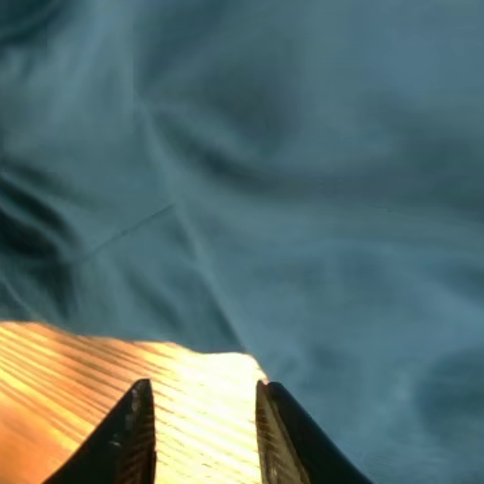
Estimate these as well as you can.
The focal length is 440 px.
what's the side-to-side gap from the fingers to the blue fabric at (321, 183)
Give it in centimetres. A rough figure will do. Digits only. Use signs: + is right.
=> 4
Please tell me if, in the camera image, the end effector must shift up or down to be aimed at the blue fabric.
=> up
